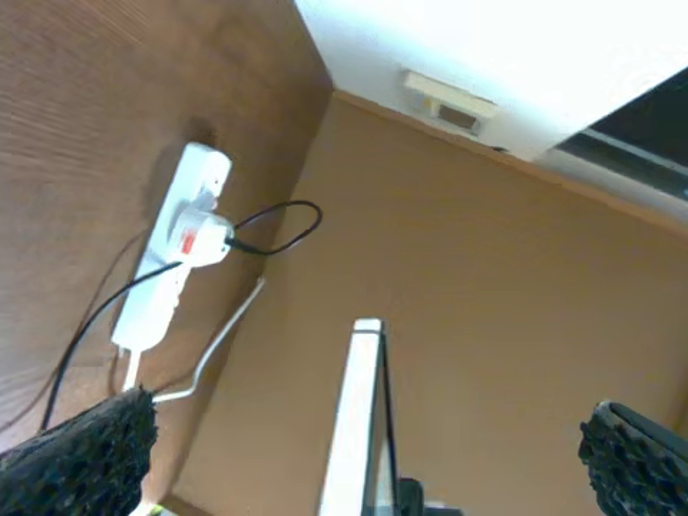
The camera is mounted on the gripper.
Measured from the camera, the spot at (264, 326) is 0.851 meters away.
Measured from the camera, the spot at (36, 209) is 0.305 meters away.
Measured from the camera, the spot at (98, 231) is 0.370 meters away.
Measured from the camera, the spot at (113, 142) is 0.347 meters away.
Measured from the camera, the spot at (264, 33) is 0.491 meters away.
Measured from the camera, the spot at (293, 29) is 0.551 meters away.
